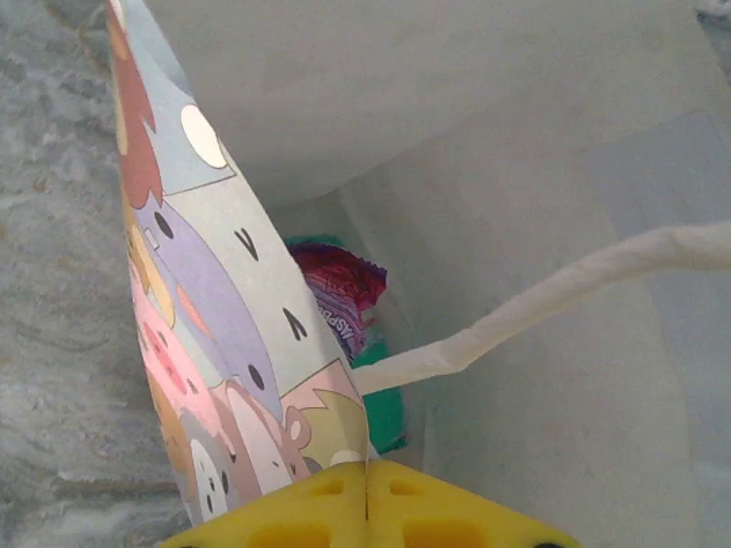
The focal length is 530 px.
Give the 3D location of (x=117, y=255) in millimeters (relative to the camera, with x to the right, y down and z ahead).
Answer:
(-148, -11, 313)

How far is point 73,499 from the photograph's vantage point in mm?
296

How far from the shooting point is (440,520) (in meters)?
0.069

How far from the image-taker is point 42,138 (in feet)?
0.991

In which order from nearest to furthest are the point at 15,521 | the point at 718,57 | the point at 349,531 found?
1. the point at 349,531
2. the point at 15,521
3. the point at 718,57

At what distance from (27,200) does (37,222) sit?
0.043 feet

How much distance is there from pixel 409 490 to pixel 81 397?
0.932 ft

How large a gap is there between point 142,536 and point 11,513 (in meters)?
0.072

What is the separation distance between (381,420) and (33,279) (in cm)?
21.7

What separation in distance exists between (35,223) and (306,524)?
11.74 inches

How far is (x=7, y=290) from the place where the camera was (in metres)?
0.291

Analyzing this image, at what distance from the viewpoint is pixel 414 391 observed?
329mm

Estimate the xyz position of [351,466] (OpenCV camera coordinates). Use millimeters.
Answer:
(-2, 31, 84)

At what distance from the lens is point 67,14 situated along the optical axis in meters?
0.310

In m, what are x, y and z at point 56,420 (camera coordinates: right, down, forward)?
(-0.177, 0.084, 0.295)

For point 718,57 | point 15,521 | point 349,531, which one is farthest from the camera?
point 718,57

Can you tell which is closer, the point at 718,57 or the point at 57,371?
the point at 57,371

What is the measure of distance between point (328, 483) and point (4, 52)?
335mm

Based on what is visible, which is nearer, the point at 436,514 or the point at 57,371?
the point at 436,514

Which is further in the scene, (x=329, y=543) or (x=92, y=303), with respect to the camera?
(x=92, y=303)

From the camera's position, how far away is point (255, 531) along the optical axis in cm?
6.7

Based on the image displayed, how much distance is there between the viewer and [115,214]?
313mm

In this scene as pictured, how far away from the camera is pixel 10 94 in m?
0.297
